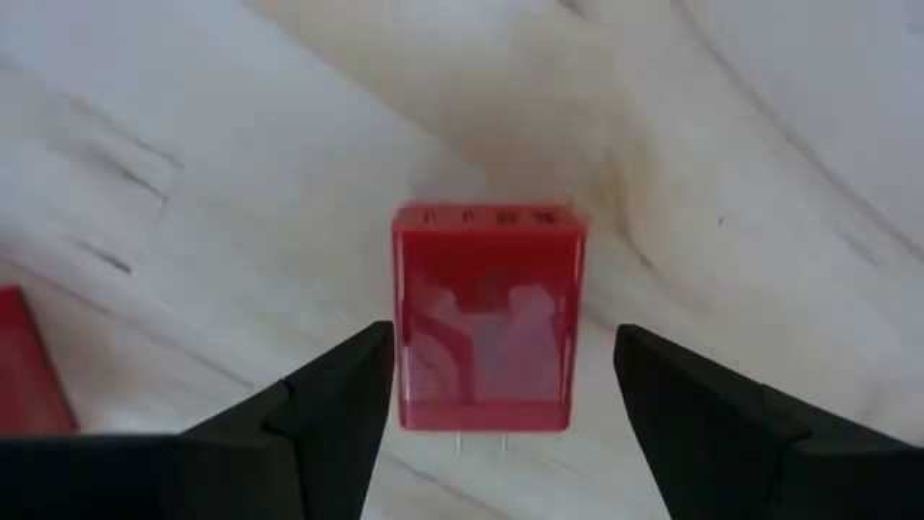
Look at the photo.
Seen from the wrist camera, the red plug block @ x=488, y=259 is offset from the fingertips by 5 mm left.
